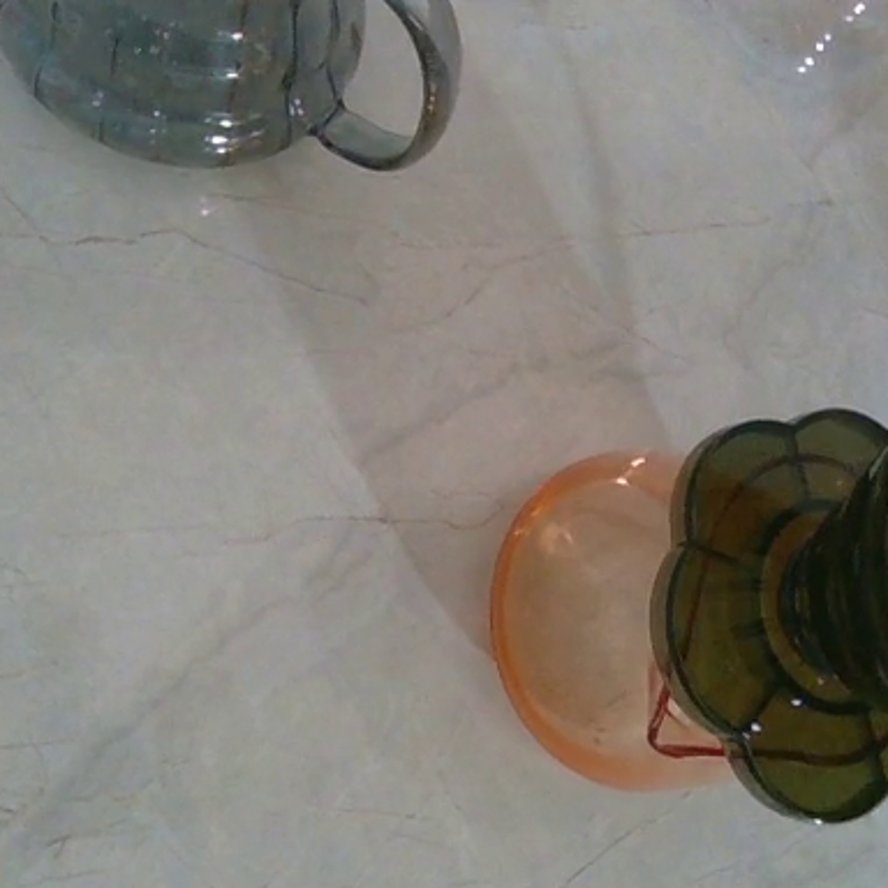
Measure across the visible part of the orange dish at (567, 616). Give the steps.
Real size: about 10.3 cm
Opposite edges: (571, 465), (621, 789)
Size in the image = sqrt((621 - 571)^2 + (789 - 465)^2) = 328 px
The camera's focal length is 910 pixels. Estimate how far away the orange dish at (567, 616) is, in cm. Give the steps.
Distance = focal length * real size / size in the image = 910 * 10.3 / 328 = 28.6 cm
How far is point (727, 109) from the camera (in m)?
0.353
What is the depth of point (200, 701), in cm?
24.0
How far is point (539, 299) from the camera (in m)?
0.304
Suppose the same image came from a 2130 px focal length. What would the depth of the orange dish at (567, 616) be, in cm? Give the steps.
Distance = focal length * real size / size in the image = 2130 * 10.3 / 328 = 66.9 cm
